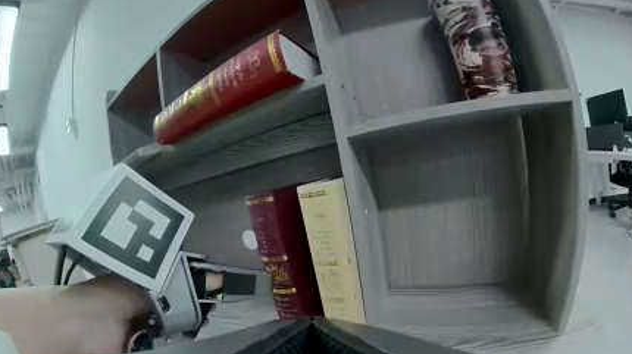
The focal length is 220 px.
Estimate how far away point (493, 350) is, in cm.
19.0
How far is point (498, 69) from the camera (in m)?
0.187
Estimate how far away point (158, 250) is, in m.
0.120
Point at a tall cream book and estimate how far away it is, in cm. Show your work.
Position in the image: (325, 209)
Edge pixels: (312, 256), (355, 249)
Size in the image = sqrt((355 - 312)^2 + (256 - 249)^2) = 44 px
Real size: about 4.7 cm
Depth = focal length * real size / size in the image = 220 * 4.7 / 44 = 23.5 cm
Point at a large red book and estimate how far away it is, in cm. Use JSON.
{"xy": [272, 65], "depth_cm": 19.9}
